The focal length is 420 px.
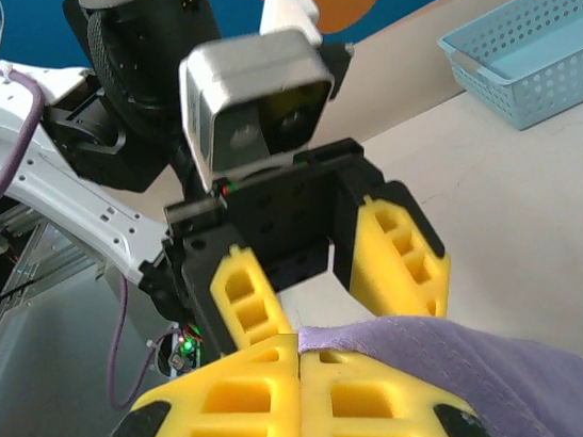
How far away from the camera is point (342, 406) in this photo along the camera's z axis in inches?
2.85

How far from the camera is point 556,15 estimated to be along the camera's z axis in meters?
0.645

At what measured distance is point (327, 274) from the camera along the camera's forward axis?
20.72 inches

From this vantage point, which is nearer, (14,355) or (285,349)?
(285,349)

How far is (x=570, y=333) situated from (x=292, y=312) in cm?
28.4

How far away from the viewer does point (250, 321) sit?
146mm

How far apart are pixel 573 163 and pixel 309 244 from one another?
1.381ft

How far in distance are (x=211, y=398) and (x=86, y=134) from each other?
0.227m

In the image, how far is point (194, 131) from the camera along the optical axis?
0.150 meters

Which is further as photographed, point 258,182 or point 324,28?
point 324,28

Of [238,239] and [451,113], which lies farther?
[451,113]

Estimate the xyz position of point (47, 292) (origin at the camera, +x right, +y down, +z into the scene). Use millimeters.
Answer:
(-478, 145, 824)

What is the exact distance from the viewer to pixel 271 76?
0.416ft

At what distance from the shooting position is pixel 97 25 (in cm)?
18.0

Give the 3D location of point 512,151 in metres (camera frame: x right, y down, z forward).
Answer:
(0.283, -0.085, 0.528)

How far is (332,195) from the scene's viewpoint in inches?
7.50

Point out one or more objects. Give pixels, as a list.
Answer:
- purple fabric (512, 376)

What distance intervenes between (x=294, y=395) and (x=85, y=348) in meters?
0.680
